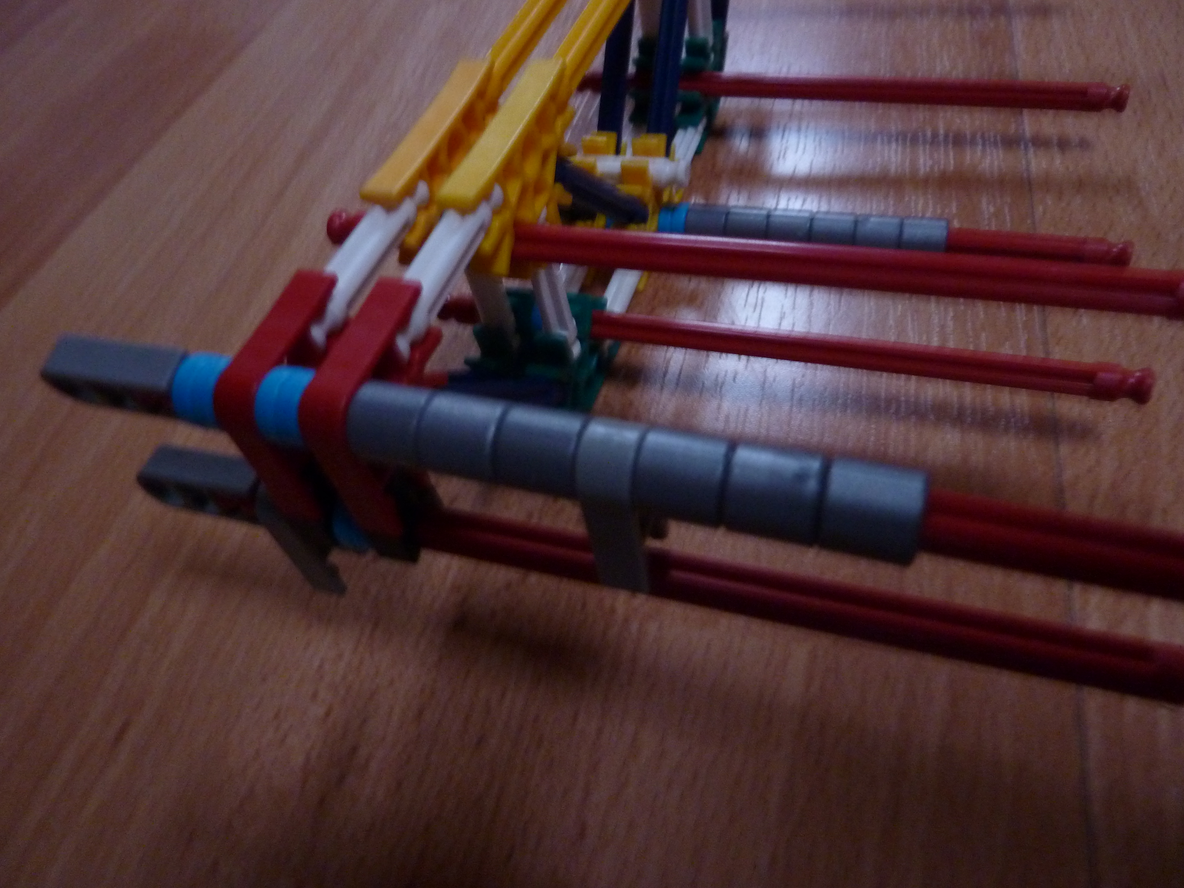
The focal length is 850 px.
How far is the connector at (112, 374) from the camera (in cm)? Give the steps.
Opposite edges: (46, 360), (172, 381)
Actual span: about 1.6 cm
Span in the image = sqrt((172 - 46)^2 + (381 - 360)^2) = 128 px
Depth = focal length * actual span / span in the image = 850 * 1.6 / 128 = 10.6 cm
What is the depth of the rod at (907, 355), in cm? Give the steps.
Opposite edges: (591, 326), (1153, 386)
Actual span: about 10.4 cm
Span in the image = sqrt((1153 - 591)^2 + (386 - 326)^2) = 565 px
Depth = focal length * actual span / span in the image = 850 * 10.4 / 565 = 15.6 cm
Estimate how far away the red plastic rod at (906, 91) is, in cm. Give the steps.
Opposite edges: (680, 84), (1129, 97)
Actual span: about 11.1 cm
Span in the image = sqrt((1129 - 680)^2 + (97 - 84)^2) = 449 px
Depth = focal length * actual span / span in the image = 850 * 11.1 / 449 = 21.0 cm
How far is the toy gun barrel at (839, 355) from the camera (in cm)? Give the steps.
Opposite edges: (590, 326), (1152, 387)
Actual span: about 10.5 cm
Span in the image = sqrt((1152 - 590)^2 + (387 - 326)^2) = 565 px
Depth = focal length * actual span / span in the image = 850 * 10.5 / 565 = 15.8 cm
